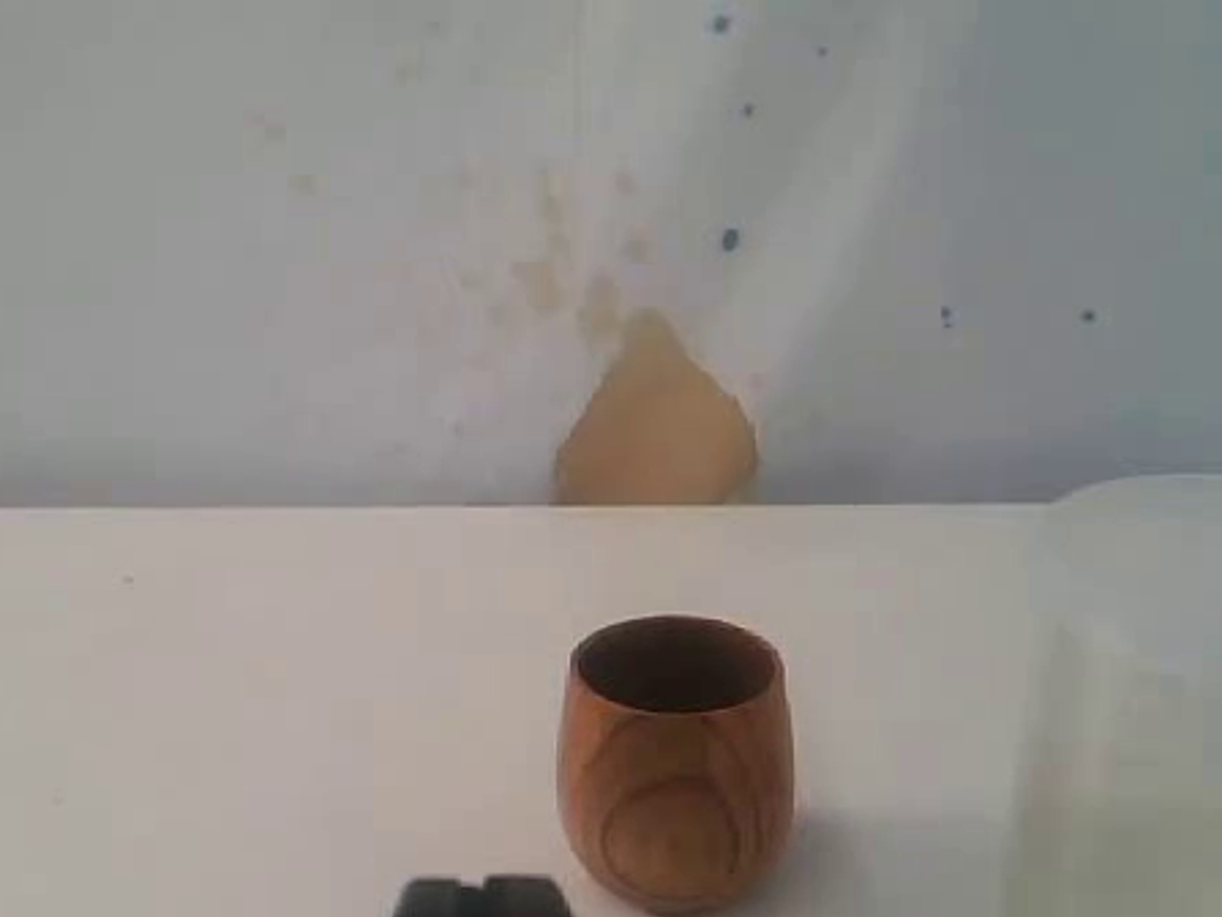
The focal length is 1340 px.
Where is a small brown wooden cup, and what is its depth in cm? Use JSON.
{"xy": [675, 738], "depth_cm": 39.5}
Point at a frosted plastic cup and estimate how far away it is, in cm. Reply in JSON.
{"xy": [1166, 907], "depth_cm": 33.9}
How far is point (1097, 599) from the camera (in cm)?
33.1
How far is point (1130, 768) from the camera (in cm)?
32.7
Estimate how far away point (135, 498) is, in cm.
82.3
